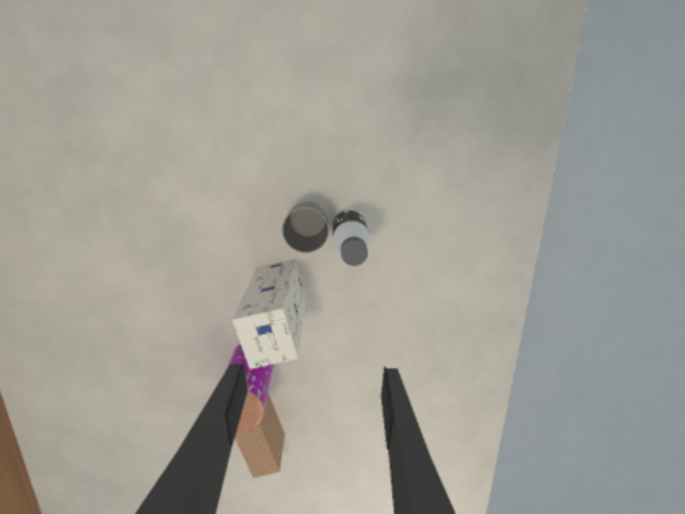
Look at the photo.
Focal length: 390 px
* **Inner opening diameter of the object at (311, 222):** 5.6 cm
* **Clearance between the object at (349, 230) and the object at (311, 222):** 0.5 cm
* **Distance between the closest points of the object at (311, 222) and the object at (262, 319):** 3.4 cm
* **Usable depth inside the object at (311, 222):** 5.6 cm
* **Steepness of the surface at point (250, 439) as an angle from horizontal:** 0 degrees
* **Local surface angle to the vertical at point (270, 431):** 1 degree
